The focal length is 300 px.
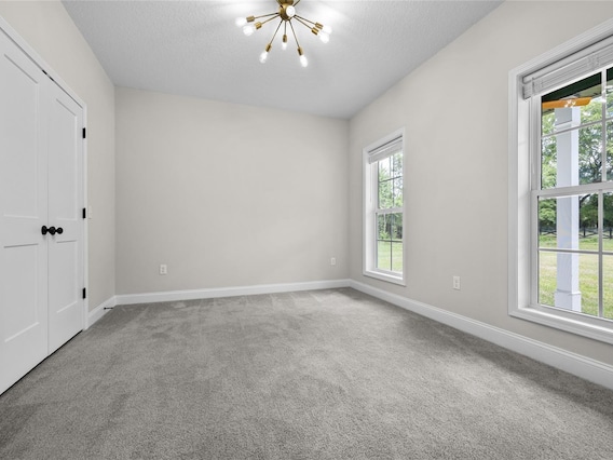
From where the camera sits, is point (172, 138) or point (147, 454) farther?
point (172, 138)

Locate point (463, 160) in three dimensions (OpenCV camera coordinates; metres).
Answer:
(1.45, -0.64, 2.70)

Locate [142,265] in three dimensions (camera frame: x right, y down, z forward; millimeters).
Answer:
(-2089, 449, 3929)

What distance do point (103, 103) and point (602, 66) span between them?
4.44 metres

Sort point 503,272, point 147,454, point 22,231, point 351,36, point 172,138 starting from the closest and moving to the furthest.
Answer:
point 147,454, point 22,231, point 503,272, point 351,36, point 172,138

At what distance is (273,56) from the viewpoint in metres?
3.15

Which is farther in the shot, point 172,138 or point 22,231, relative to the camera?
point 172,138

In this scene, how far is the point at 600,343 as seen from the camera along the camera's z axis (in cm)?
173

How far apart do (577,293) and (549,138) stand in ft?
3.79

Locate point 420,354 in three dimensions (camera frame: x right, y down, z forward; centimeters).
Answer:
(84, 92, 219)

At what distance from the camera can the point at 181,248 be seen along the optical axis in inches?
161

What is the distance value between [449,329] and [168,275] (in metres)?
3.40

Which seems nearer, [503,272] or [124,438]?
[124,438]

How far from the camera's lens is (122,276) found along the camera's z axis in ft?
12.7

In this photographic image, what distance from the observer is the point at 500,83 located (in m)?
2.36

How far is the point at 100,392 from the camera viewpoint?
174 centimetres

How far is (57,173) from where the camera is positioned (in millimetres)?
2394

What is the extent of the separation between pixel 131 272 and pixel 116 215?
0.74m

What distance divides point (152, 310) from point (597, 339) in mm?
3972

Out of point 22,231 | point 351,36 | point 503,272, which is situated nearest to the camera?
point 22,231

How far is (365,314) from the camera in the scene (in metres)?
3.25

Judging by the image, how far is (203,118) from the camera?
13.7 feet

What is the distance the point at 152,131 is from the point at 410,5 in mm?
3285
